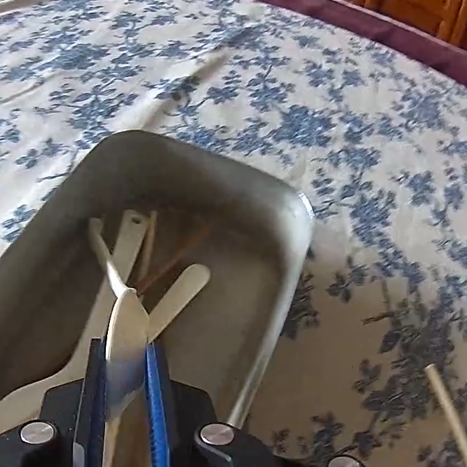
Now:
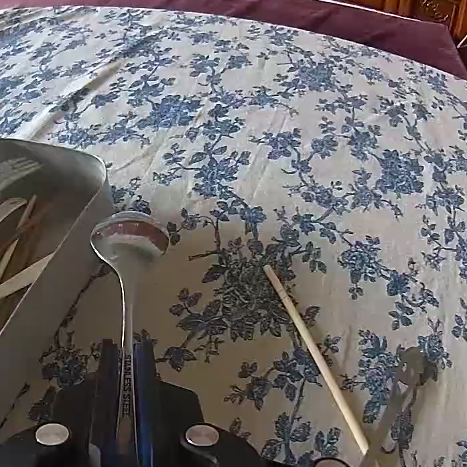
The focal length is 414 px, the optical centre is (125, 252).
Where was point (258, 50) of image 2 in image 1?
[367, 69]
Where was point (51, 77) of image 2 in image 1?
[145, 54]
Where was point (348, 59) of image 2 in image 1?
[447, 96]
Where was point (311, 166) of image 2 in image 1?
[448, 219]
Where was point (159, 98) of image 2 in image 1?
[286, 107]
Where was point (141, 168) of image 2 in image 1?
hidden
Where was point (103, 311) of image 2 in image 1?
[282, 387]
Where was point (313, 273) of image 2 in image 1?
out of view
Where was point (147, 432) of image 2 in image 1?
on the gripper
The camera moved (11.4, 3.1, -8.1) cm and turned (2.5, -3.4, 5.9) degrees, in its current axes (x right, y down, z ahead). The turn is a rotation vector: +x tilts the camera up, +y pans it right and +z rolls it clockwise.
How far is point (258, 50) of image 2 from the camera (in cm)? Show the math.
In image 1: (367, 69)
Lens distortion: too large to triangulate
Estimated depth ≈ 46.3 cm
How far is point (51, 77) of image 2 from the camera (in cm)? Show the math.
In image 1: (145, 54)
Lens distortion: too large to triangulate
Estimated depth ≈ 47.1 cm
